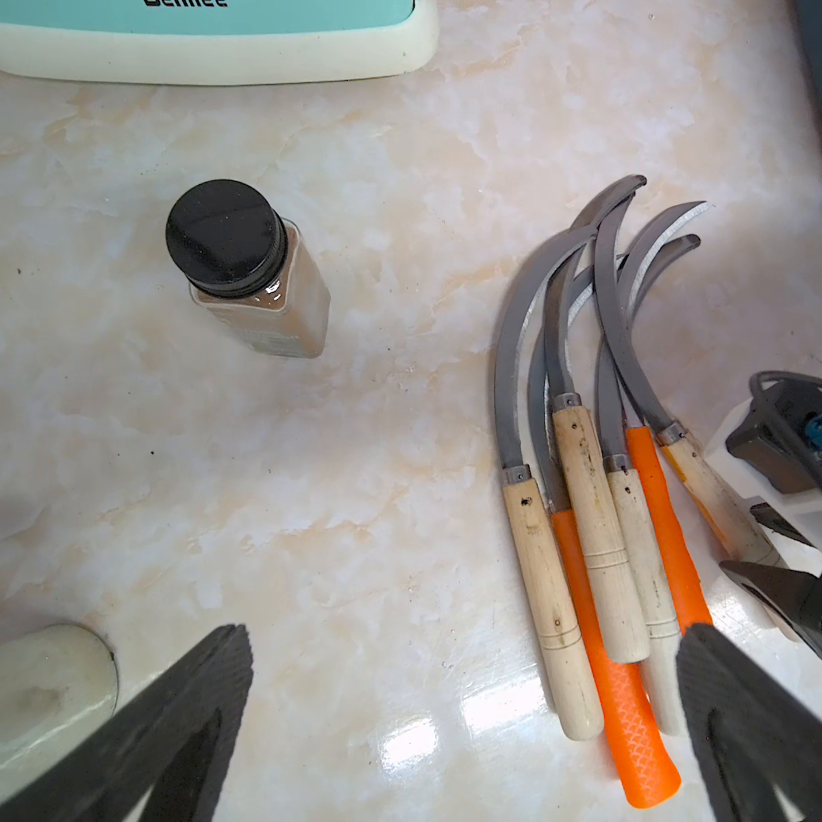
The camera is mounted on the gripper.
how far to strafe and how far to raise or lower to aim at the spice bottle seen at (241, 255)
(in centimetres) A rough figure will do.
Left 8 cm / up 5 cm.
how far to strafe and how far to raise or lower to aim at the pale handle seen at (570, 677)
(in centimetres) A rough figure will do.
Right 6 cm / down 14 cm.
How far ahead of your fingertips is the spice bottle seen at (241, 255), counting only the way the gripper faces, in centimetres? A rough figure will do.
12 cm.
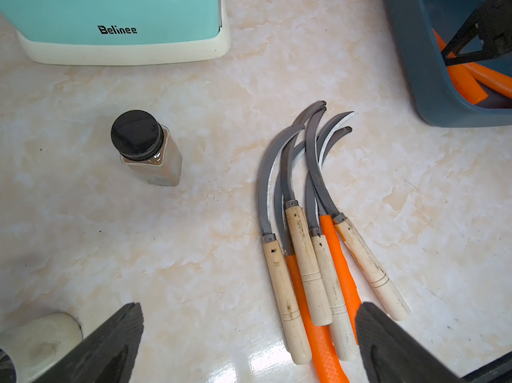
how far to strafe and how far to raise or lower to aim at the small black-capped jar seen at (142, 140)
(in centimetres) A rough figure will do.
Left 9 cm / up 3 cm.
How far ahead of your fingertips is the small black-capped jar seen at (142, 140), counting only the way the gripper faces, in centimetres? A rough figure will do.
14 cm.
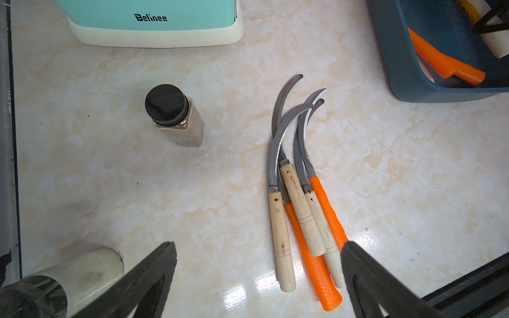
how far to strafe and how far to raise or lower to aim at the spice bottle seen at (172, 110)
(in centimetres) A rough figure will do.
Left 9 cm / up 4 cm.
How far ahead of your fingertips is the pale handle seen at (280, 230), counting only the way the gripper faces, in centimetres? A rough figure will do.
12 cm.
